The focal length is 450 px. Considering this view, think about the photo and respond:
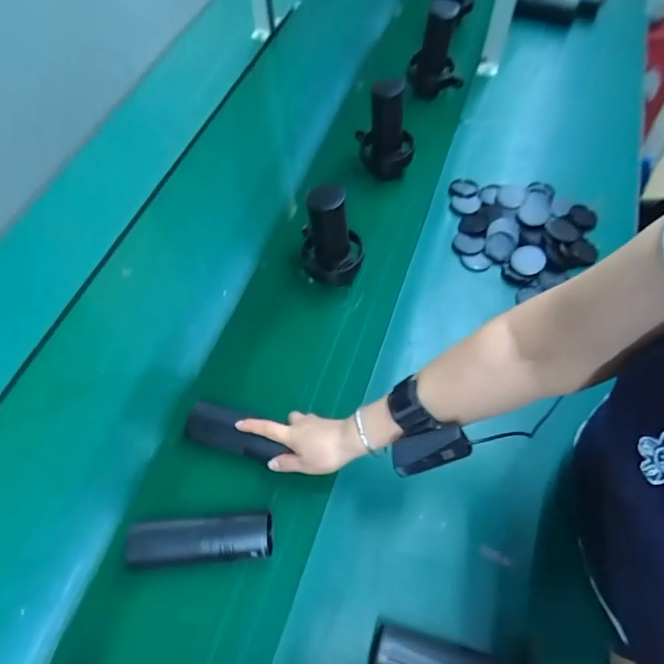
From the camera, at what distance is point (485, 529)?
543 millimetres

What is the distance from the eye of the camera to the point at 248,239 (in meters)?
1.550

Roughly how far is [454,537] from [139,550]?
1.230ft

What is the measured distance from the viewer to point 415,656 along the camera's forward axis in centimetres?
44.3

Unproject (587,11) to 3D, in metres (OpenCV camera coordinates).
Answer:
(0.680, -0.853, 1.239)

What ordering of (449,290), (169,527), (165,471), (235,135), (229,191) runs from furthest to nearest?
1. (229,191)
2. (235,135)
3. (449,290)
4. (165,471)
5. (169,527)

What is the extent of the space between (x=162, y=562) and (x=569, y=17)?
158.2cm

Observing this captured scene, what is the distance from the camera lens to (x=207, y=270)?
5.268ft

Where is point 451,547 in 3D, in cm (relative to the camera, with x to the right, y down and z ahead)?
(14.7, 26.5, 54.0)

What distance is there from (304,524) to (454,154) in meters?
0.837

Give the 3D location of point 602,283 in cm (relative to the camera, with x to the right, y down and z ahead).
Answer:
(19.9, -3.5, 33.2)

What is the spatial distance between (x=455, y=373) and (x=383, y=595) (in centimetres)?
30.0

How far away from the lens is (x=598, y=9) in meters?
1.238

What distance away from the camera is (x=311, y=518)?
22.18 inches

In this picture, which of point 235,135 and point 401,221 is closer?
point 401,221

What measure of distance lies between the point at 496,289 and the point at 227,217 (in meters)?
0.992

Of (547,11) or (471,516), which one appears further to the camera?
(547,11)

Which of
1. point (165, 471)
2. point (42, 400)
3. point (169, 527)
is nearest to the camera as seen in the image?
point (169, 527)

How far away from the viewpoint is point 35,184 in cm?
65.9

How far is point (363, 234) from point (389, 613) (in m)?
0.599

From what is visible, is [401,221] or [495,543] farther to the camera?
[401,221]

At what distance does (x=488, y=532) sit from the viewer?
54.0cm

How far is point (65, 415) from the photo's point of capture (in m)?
0.862
